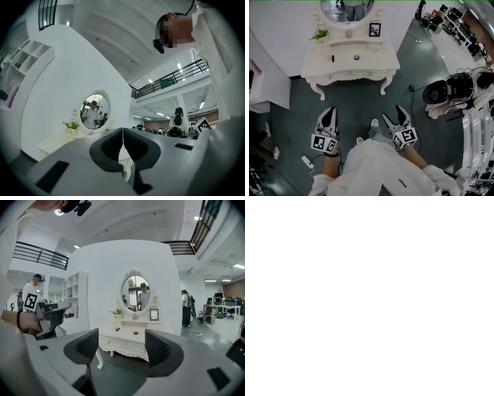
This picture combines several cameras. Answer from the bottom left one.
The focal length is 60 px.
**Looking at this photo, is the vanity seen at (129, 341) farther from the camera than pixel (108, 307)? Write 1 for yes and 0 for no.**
0

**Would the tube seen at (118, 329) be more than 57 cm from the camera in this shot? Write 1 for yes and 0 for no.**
1

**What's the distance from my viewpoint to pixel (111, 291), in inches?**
Roughly 48.8 in from the viewpoint.

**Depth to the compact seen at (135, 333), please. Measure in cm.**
Approximately 69.1 cm.

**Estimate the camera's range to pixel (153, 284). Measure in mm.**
That's 911 mm.

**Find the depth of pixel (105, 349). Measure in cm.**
Its depth is about 71.0 cm.

